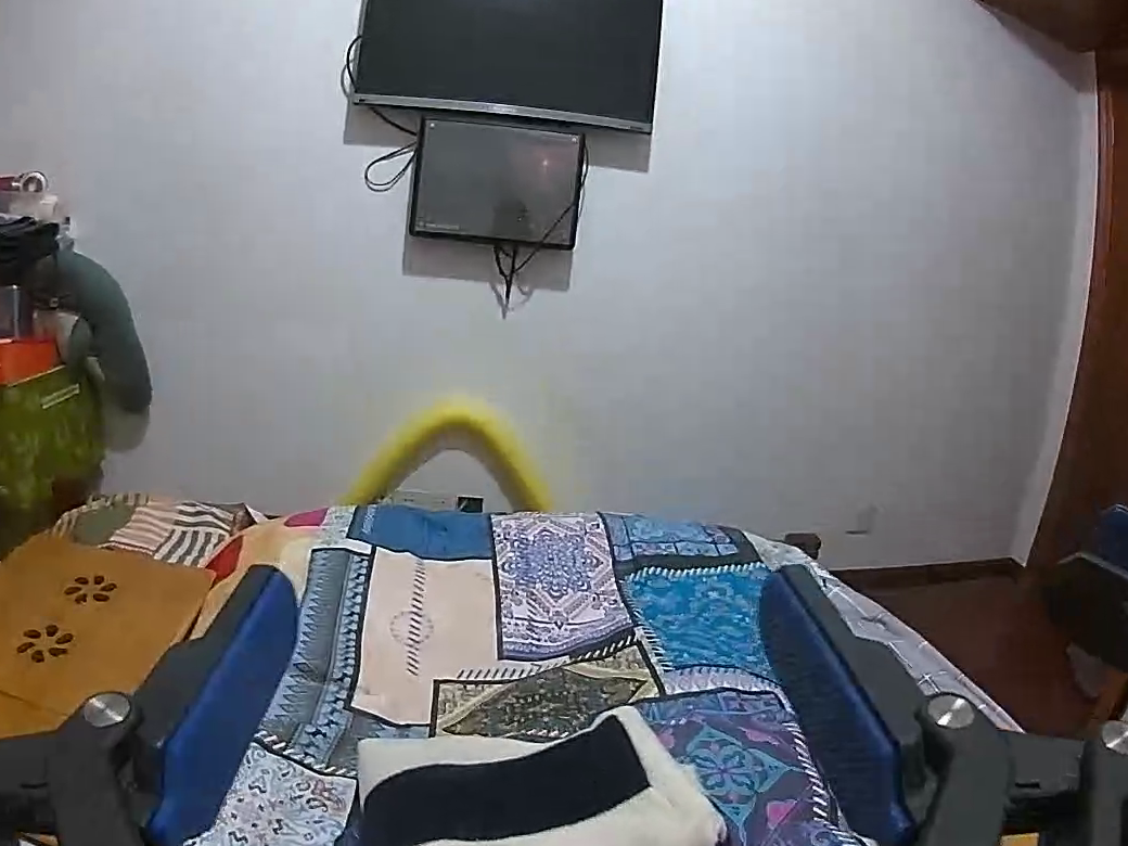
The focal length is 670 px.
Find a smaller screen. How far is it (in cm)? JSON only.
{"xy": [500, 186], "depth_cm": 151.8}
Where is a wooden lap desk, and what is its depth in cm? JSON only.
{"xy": [39, 641], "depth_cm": 60.4}
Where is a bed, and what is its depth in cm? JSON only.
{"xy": [668, 598], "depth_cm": 84.9}
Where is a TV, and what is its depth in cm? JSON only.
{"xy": [511, 34], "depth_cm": 144.1}
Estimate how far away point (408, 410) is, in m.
1.70
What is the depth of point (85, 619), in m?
0.67
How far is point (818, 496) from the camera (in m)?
1.89
